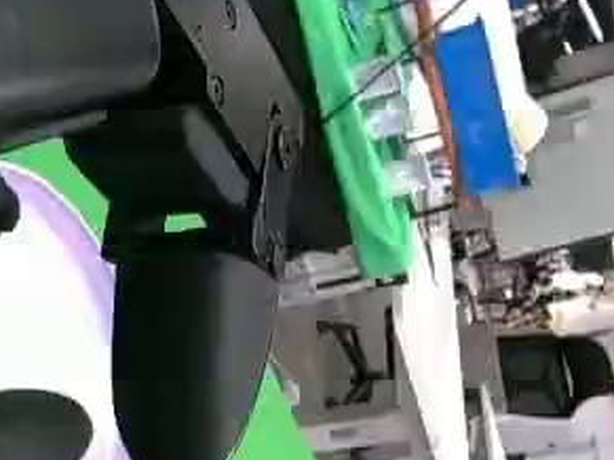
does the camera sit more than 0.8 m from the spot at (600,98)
Yep.

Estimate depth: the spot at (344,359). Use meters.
3.30

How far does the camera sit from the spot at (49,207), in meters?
0.43

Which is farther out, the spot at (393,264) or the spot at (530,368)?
spot at (530,368)

